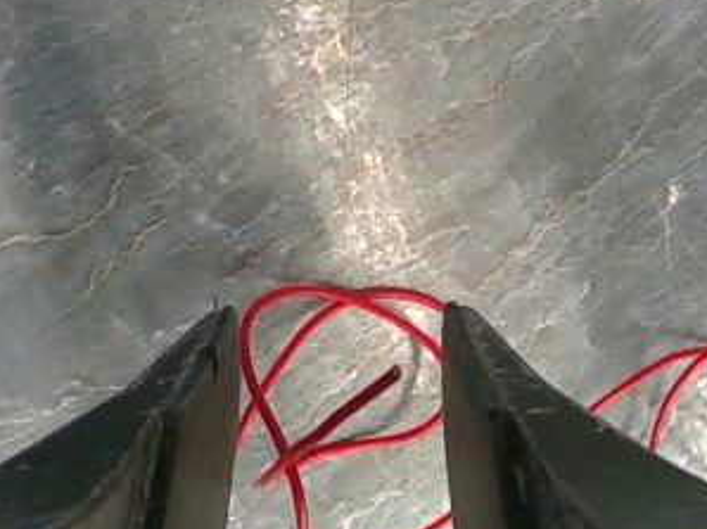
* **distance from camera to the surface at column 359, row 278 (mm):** 185
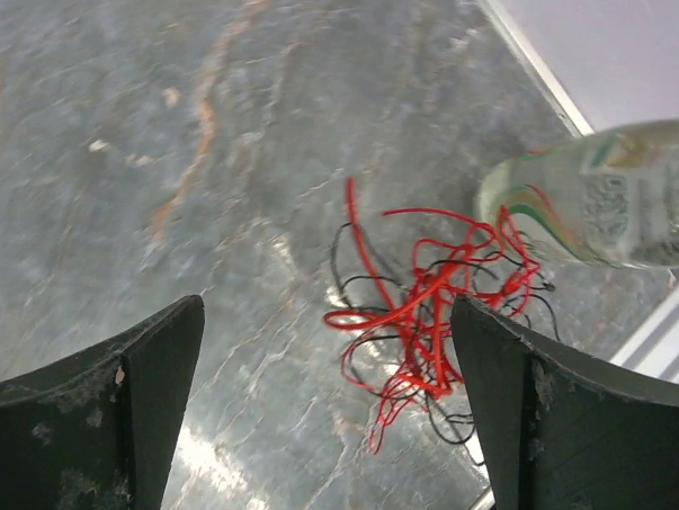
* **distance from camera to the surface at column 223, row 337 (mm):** 254
